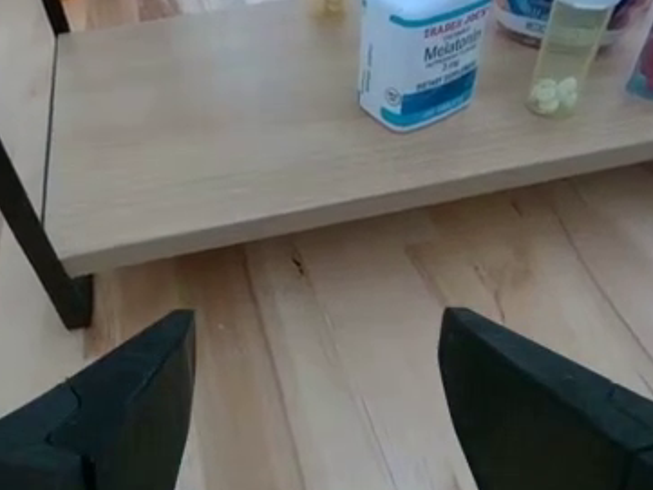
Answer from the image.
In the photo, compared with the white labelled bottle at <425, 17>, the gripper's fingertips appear lower.
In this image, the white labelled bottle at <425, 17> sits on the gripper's right.
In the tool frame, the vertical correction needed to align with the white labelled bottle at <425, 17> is 0.05 metres up.
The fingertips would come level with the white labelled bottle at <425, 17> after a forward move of 0.15 metres.
